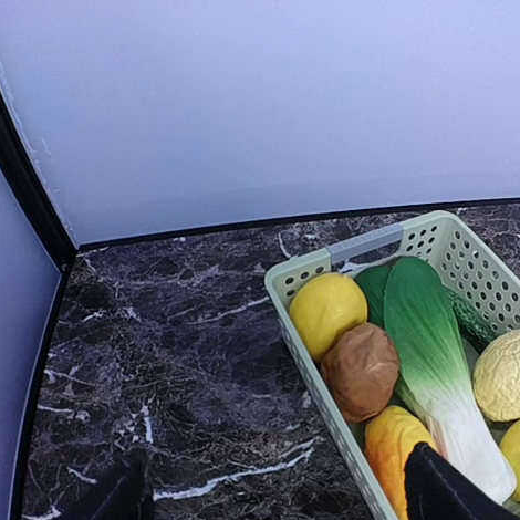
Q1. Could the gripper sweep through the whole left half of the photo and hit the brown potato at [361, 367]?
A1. no

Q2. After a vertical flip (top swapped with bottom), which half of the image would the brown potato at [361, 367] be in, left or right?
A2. right

